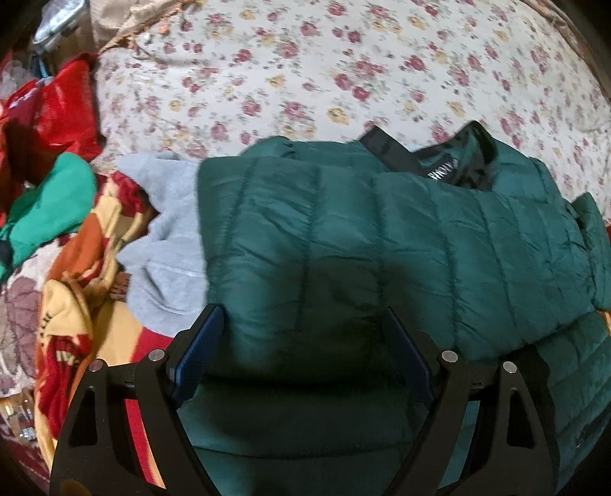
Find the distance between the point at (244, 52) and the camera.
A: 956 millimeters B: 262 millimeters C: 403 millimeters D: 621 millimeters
B
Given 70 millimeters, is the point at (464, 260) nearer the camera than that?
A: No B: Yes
A
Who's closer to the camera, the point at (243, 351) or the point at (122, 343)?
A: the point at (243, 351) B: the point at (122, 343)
A
